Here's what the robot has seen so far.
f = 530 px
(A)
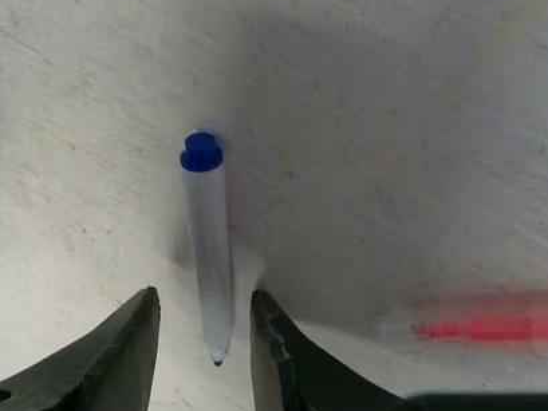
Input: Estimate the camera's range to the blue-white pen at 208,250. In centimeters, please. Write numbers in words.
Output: Fourteen centimetres
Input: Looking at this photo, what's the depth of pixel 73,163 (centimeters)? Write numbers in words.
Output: Fifteen centimetres
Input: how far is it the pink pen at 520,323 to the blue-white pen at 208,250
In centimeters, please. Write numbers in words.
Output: Seven centimetres
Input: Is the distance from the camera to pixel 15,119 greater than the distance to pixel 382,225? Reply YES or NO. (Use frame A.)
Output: YES
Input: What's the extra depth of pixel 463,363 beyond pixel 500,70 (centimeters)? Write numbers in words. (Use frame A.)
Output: Four centimetres
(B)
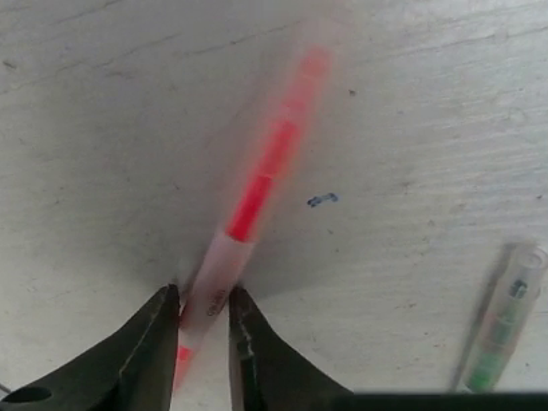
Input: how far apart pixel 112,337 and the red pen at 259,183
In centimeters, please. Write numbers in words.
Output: Five centimetres
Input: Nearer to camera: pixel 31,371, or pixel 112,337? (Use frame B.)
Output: Pixel 112,337
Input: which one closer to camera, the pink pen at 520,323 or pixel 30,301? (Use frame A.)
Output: The pink pen at 520,323
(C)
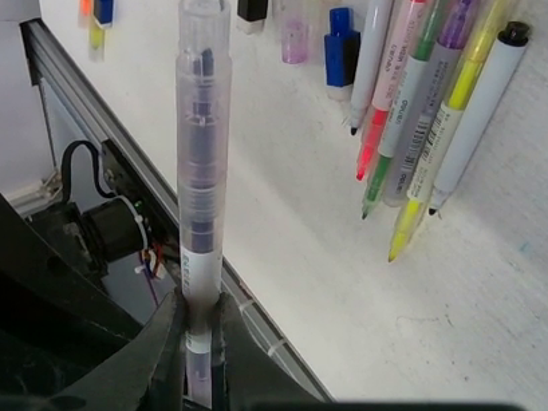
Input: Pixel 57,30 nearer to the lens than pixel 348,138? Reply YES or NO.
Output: NO
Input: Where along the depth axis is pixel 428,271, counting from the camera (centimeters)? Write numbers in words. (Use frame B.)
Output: Fourteen centimetres
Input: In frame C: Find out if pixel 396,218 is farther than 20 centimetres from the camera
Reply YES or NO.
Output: YES
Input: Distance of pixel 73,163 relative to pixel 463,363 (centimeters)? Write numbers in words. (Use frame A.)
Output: Twelve centimetres
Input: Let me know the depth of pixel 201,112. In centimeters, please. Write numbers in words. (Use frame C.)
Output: Ten centimetres
